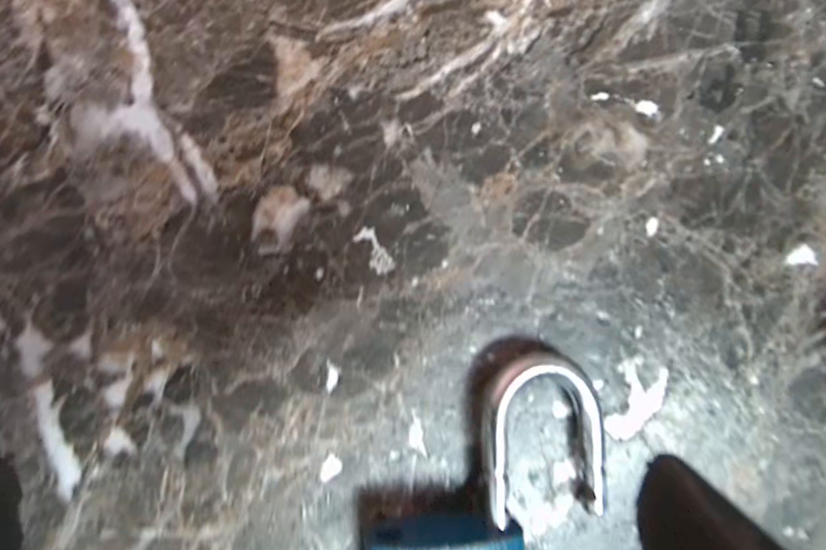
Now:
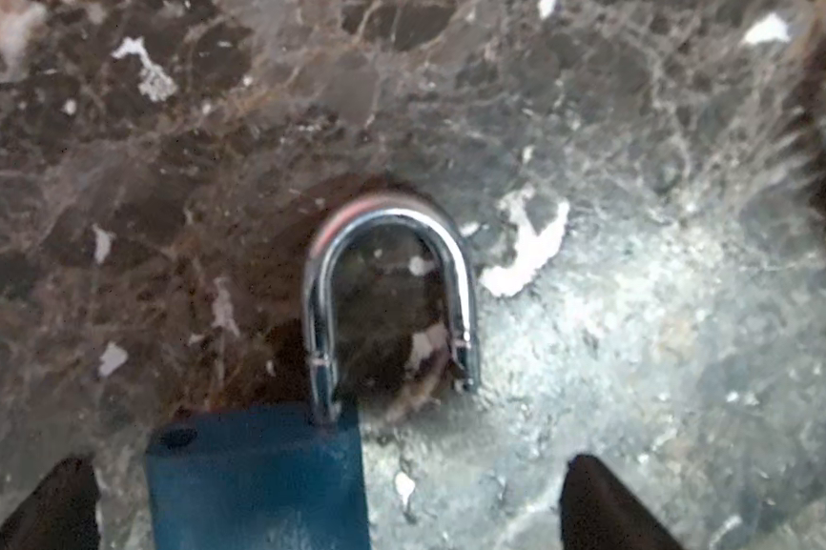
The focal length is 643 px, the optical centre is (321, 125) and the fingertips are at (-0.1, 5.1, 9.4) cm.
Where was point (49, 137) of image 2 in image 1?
[302, 294]
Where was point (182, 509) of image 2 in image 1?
out of view
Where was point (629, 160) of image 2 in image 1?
[709, 342]
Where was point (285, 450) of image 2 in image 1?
[471, 548]
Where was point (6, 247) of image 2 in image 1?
[262, 374]
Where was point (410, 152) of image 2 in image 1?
[556, 324]
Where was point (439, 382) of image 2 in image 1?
[572, 506]
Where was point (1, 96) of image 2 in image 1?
[271, 262]
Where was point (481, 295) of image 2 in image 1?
[605, 436]
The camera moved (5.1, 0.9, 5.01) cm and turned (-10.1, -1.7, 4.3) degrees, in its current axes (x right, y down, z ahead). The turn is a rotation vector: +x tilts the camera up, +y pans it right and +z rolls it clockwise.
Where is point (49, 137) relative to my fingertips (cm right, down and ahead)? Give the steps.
In image 1: (302, 294)
Lens distortion: small
Corrected for the turn = (302, 294) rotated by (10.1, 1.7, -4.3) degrees = (330, 177)
Shift in x = 330 - 49 = 281 px
Pixels from centre = 330 - 321 = 9 px
Depth = (focal length × move right - pixels from centre × move ahead) / shift = (643 × 5.1 - 9 × 5.01) / 281 = (3279.3 - 45.09) / 281 = 3234.21 / 281 = 11.5 cm
Right of the camera = (x - centre x) × depth / focal length = (49 - 321) × 11.5 / 643 = -4.9 cm
Down from the camera = (y - centre y) × depth / focal length = (137 - 125) × 11.5 / 643 = 0.2 cm
Offset = (right, down, depth) - fingertips = (-4.9, 0.2, 11.5) - (-0.1, 5.1, 9.4) = (-4.8, -4.9, 2.1) cm
Would the fingertips close on that exact spot? no
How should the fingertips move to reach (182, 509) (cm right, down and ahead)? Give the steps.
In image 1: out of view, so can't triangulate
Depth by eye ≈ 10.8 cm
Right of the camera ≈ -2.3 cm
Down from the camera ≈ 6.1 cm
Offset = (right, down, depth) - fingertips = (-2.3, 6.1, 10.8) - (-0.1, 5.1, 9.4) = (-2.2, 1.0, 1.4) cm
Would the fingertips close on that exact spot? maybe
